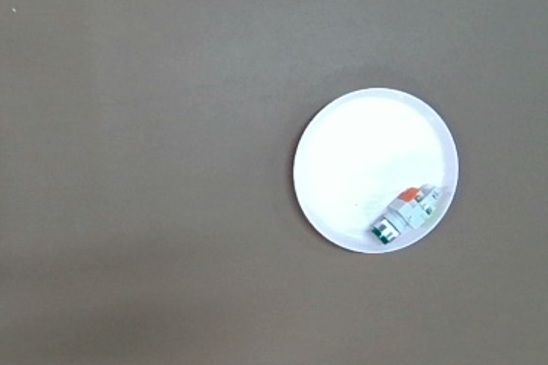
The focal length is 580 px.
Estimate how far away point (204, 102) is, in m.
0.65
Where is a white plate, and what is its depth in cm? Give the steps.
Pixel: (377, 142)
Endpoints: (376, 88), (376, 252)
Size in pixels = 252 − 88 = 164 px
Real size ≈ 18.4 cm
Distance from the camera = focal length × real size / size in pixels = 580 × 18.4 / 164 = 65.1 cm
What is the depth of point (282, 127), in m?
0.66
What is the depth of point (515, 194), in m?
0.66
